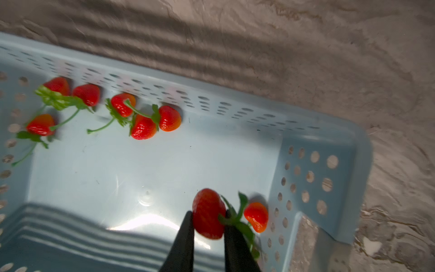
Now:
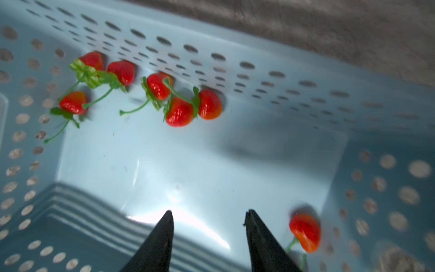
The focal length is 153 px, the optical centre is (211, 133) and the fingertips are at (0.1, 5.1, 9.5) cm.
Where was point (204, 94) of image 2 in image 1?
[163, 110]
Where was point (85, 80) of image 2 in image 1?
[52, 103]
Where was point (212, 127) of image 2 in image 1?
[174, 137]
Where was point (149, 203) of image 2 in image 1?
[122, 211]
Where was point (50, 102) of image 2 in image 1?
[16, 126]
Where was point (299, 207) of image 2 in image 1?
[251, 196]
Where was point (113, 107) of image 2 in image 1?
[81, 126]
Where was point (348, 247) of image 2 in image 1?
[282, 222]
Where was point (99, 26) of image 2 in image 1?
[59, 64]
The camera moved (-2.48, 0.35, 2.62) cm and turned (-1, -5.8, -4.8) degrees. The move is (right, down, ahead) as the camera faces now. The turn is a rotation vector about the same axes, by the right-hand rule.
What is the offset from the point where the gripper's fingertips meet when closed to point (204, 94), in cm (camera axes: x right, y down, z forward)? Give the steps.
Same point in image 1: (163, 110)
Lens distortion: small
Corrected for the turn = (163, 110) rotated by (1, 5.8, 4.8) degrees = (182, 105)
Disparity in x = 182 - 204 = -22 px
Pixels from centre = 182 - 211 = -29 px
Depth = (focal length · move right - pixels from centre · move ahead) / disparity = (153 · (-2.48) - (-29) · 2.62) / (-22) = (-379.44 - (-75.98)) / (-22) = -303.46 / (-22) = 13.8 cm
Right of the camera ≈ -0.7 cm
Down from the camera ≈ -3.3 cm
From the fingertips = (right, down, depth) - fingertips = (-0.7, -3.3, 13.8) - (0.1, 5.1, 9.5) = (-0.8, -8.4, 4.3) cm
Would closing now pinch that exact spot? no
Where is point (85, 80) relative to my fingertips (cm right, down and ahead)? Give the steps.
Same point in image 1: (52, 103)
Lens distortion: small, but non-square pixels can throw off triangulation
Depth by eye ≈ 15.1 cm
Right of the camera ≈ -12.5 cm
Down from the camera ≈ -4.9 cm
From the fingertips = (right, down, depth) - fingertips = (-12.5, -4.9, 15.1) - (0.1, 5.1, 9.5) = (-12.6, -10.0, 5.6) cm
Would closing now pinch that exact spot? no
